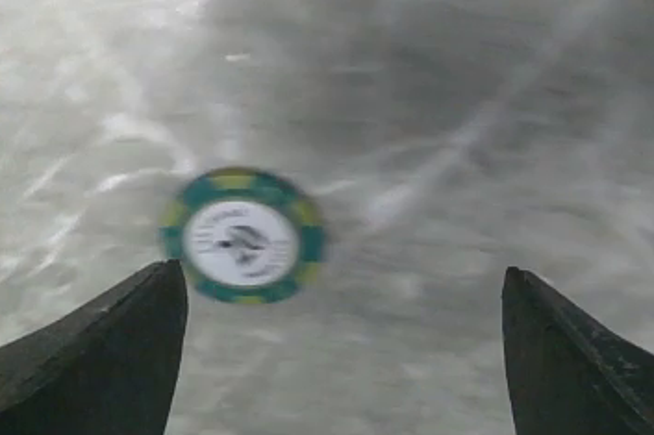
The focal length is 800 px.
[request] How wide is the green chip at (241, 221) from the gripper's point of view in inches? Reply in plain English.
[reply] It measures about 1.6 in.
